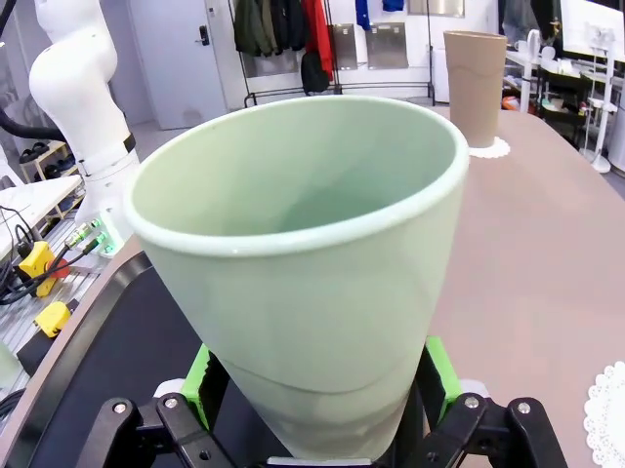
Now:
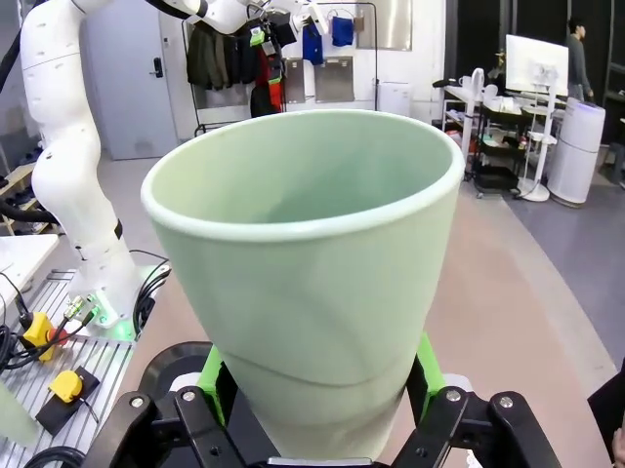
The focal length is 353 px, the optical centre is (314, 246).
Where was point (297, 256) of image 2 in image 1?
moved
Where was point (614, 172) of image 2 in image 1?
out of view
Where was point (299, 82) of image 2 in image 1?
[350, 48]
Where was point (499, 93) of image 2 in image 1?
[557, 55]
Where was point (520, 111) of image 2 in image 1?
[578, 75]
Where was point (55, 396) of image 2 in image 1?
[40, 331]
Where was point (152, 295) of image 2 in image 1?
hidden
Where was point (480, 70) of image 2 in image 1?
[536, 32]
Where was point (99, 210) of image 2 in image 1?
[106, 116]
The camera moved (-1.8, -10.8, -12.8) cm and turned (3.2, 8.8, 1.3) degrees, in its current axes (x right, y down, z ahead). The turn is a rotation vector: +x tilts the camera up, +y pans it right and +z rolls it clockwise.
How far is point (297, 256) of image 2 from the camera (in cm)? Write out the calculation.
Same point in image 1: it moved, so can't triangulate
Depth by eye ≈ 5.8 cm
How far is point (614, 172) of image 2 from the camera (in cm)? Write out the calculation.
Same point in image 1: out of view, so can't triangulate
Depth by eye ≈ 268.3 cm
